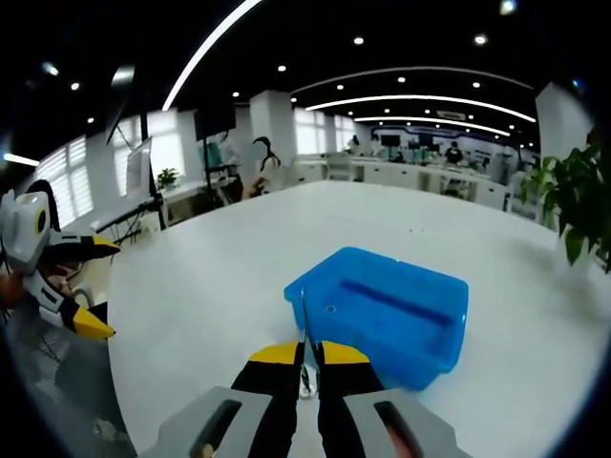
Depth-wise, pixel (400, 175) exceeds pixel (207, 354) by 211 centimetres.
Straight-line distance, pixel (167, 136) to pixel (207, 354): 481 centimetres.
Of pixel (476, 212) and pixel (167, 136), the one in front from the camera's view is pixel (476, 212).
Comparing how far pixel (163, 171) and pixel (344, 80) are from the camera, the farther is pixel (344, 80).
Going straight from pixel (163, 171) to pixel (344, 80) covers 388 centimetres.
